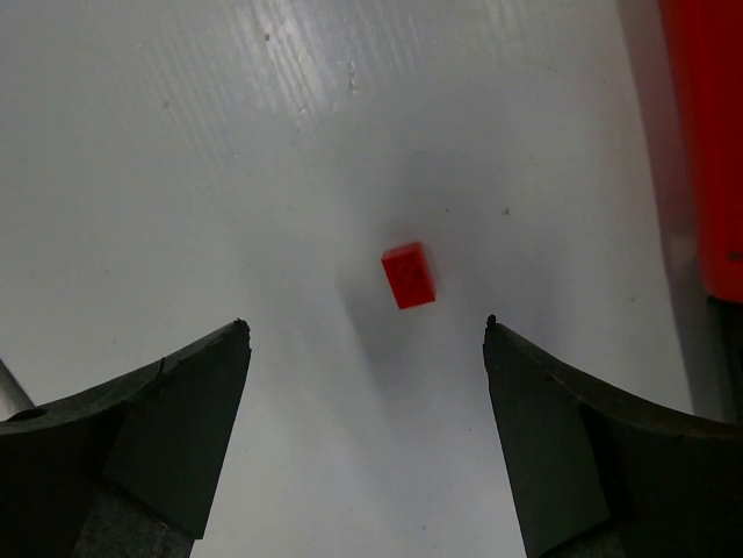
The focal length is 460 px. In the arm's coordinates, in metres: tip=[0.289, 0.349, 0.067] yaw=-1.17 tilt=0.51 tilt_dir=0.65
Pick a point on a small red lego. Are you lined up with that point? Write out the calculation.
Small red lego: pixel (406, 267)
Where the gripper would land: (383, 282)
Offset right in the picture ≈ 0.009 m
Offset up in the picture ≈ 0.007 m
Picture right, in the arm's axes = (cos(yaw), sin(yaw)) = (cos(-1.17), sin(-1.17)) = (0.390, -0.921)
Picture up, in the arm's axes = (-sin(yaw), cos(yaw)) = (0.921, 0.390)
Move = offset right * picture right + offset up * picture up = 0.009 * (0.390, -0.921) + 0.007 * (0.921, 0.390) = (0.010, -0.006) m
Target = tip + move = (0.289, 0.349) + (0.010, -0.006) = (0.299, 0.343) m
Length of the move = sqrt(0.010^2 + (-0.006)^2) = 0.012 m
Lined up (within 0.02 m)? 0.012 < 0.02, so yes
